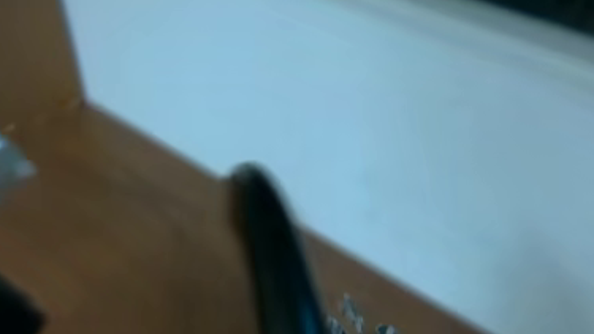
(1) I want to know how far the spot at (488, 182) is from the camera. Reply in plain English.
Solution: Roughly 21.3 inches from the viewpoint.
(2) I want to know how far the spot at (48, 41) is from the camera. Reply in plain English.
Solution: Roughly 37.1 inches from the viewpoint.
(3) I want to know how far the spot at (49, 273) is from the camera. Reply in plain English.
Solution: Roughly 27.7 inches from the viewpoint.
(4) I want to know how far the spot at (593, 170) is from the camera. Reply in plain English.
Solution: Roughly 18.1 inches from the viewpoint.
